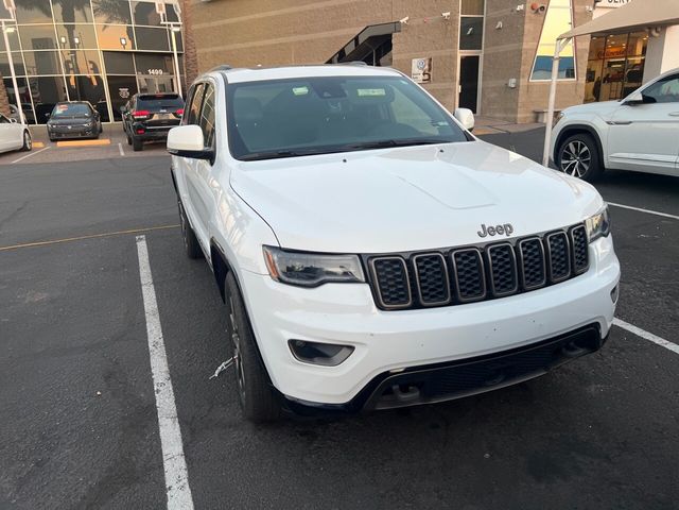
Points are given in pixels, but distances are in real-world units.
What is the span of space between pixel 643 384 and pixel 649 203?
4.89 m

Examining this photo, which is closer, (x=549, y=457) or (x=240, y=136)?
(x=549, y=457)

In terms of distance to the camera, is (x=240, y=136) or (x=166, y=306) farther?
(x=166, y=306)

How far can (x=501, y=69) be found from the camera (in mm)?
20469

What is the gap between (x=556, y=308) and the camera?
240 centimetres

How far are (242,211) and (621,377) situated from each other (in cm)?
244

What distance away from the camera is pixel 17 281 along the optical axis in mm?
5367

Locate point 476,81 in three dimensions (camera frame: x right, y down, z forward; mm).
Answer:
(5513, -6961, 21688)

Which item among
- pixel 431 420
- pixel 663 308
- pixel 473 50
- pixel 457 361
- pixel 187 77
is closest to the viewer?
pixel 457 361

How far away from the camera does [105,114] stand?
95.9 feet

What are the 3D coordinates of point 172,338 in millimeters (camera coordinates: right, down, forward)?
(-1238, 617, 4004)

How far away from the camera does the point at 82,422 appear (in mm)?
3045

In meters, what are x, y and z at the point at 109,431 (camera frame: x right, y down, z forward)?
(-1.25, 0.96, 2.94)

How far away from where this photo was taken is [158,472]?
2621 mm

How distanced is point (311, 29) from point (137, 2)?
32.1 feet

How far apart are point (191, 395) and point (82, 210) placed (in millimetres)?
6307

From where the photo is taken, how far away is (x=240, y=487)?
8.22 ft

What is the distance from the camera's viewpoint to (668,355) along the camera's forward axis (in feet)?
11.4

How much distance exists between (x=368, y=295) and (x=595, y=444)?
1465 millimetres

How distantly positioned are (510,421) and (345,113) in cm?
227

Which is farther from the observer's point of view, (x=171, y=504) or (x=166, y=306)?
(x=166, y=306)

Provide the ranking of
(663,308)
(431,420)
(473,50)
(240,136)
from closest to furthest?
(431,420), (240,136), (663,308), (473,50)

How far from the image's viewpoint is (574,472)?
252 centimetres
